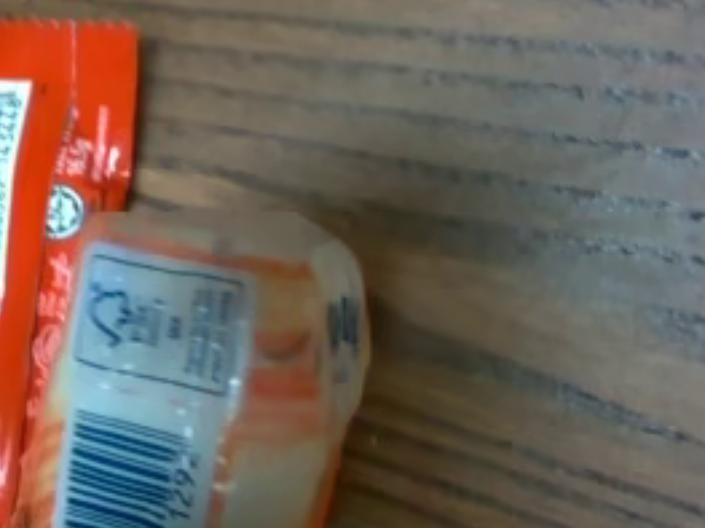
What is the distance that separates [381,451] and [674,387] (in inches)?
1.54

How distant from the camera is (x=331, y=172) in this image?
0.13m

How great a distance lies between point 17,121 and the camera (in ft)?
0.41

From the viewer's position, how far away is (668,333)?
12.7 centimetres

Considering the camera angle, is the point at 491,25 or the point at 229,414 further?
the point at 491,25

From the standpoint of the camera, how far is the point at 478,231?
0.423 feet

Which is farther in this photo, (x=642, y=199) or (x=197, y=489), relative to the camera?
(x=642, y=199)

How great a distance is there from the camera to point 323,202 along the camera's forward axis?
13.1 cm

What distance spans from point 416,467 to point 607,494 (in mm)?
25

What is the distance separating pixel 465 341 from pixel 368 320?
1.4cm

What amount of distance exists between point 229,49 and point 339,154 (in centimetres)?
2.4

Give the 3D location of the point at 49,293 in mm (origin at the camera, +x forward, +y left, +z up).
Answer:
(123, 44, -4)

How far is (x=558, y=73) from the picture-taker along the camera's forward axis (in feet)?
0.42

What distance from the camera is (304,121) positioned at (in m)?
0.13

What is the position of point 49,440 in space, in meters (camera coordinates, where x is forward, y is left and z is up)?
(0.082, 0.030, -0.017)

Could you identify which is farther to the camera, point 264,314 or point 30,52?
point 30,52

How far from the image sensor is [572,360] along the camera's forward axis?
12.7cm

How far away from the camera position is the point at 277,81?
0.13 m

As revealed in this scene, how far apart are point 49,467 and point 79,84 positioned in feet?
0.22

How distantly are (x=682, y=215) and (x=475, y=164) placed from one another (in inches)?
1.07

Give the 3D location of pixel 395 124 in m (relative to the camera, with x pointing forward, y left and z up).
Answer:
(0.131, -0.006, 0.020)
